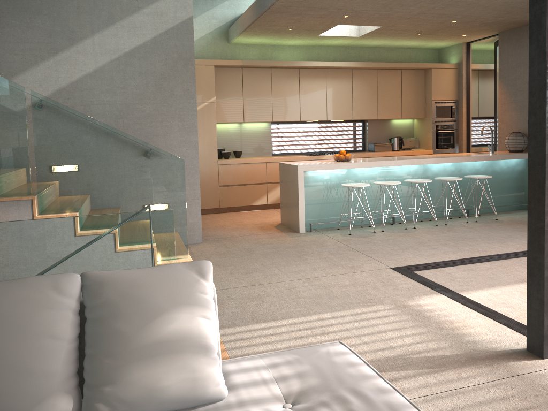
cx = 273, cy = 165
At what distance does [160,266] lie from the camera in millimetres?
1749

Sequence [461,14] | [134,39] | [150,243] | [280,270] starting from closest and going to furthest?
[150,243], [280,270], [134,39], [461,14]

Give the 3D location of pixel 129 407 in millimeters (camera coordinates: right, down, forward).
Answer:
(-477, 800, 1566)

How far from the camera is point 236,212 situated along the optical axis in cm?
803

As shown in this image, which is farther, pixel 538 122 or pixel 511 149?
pixel 511 149

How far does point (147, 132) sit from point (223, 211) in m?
2.81

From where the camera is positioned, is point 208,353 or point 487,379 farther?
point 487,379

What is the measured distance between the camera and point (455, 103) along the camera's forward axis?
9264 millimetres

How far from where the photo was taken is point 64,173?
4.13 meters

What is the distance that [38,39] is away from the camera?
17.1 ft

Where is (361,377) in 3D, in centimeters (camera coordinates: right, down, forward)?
(33, 81, 181)

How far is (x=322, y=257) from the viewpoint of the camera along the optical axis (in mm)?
5036

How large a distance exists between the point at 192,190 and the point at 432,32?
5.01 m

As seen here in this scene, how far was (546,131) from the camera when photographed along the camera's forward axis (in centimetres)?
261

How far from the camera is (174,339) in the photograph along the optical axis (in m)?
1.63

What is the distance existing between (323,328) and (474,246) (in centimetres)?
283

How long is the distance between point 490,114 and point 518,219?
3707 millimetres

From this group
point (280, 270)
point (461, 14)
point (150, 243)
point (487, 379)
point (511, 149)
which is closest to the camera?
point (150, 243)

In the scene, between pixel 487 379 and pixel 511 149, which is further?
pixel 511 149

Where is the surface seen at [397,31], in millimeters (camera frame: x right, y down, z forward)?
(2044, -2228, 7835)

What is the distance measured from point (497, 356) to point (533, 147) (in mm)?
1230

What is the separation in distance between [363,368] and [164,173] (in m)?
2.94

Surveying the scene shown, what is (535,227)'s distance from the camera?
2.71 metres
